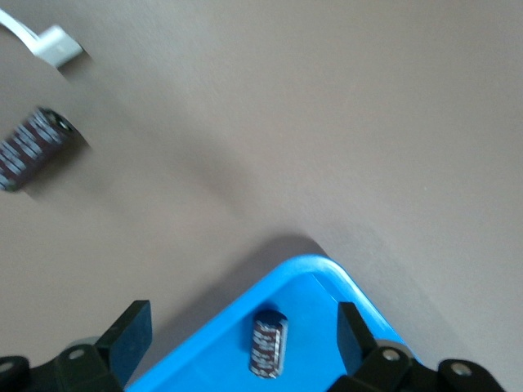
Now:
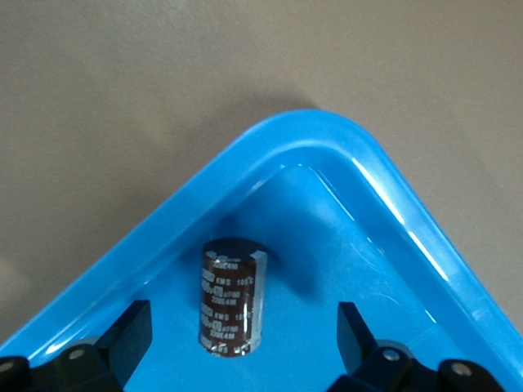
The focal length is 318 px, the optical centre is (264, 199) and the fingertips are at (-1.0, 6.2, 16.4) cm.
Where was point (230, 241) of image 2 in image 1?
[266, 313]
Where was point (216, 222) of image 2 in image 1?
[261, 304]
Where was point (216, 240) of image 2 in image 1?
[261, 313]
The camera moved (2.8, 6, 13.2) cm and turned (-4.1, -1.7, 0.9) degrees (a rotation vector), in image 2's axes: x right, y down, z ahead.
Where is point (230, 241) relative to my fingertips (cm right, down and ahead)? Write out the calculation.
In image 1: (266, 313)
Lens distortion: small
Corrected for the turn = (266, 313) rotated by (4.1, 1.7, -0.9) degrees = (277, 288)
Disparity in x = 277 - 230 = 47 px
Pixels from centre = 277 - 264 = 13 px
Depth = (focal length · move right - pixels from centre · move ahead) / disparity = (318 · 2.8 - 13 · 13.2) / 47 = (890.4 - 171.6) / 47 = 718.8 / 47 = 15.3 cm
Right of the camera = (x - centre x) · depth / focal length = (230 - 264) · 15.3 / 318 = -1.6 cm
Down from the camera = (y - centre y) · depth / focal length = (241 - 199) · 15.3 / 318 = 2.0 cm
Offset = (right, down, depth) - fingertips = (-1.6, 2.0, 15.3) - (-1.0, 6.2, 16.4) = (-0.6, -4.2, -1.1) cm
Is that point where the fingertips would close? no
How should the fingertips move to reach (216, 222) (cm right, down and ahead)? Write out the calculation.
In image 1: (261, 304)
Lens distortion: small
Corrected for the turn = (261, 304) rotated by (4.1, 1.7, -0.9) degrees = (272, 279)
Disparity in y = 279 - 222 = 57 px
Pixels from centre = 279 - 199 = 80 px
Depth = (focal length · move down - pixels from centre · move ahead) / disparity = (318 · 6 - 80 · 13.2) / 57 = (1908 - 1056) / 57 = 852 / 57 = 14.9 cm
Right of the camera = (x - centre x) · depth / focal length = (216 - 264) · 14.9 / 318 = -2.2 cm
Down from the camera = (y - centre y) · depth / focal length = (222 - 199) · 14.9 / 318 = 1.1 cm
Offset = (right, down, depth) - fingertips = (-2.2, 1.1, 14.9) - (-1.0, 6.2, 16.4) = (-1.2, -5.1, -1.5) cm
Is that point where the fingertips would close? no
